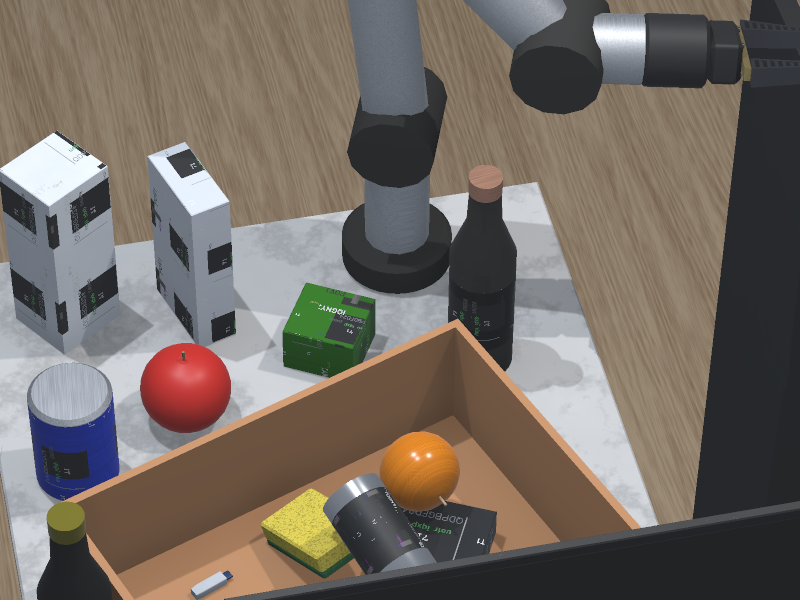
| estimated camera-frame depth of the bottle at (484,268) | 2.79 meters |
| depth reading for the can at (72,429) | 2.72 meters |
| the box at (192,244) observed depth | 2.82 meters |
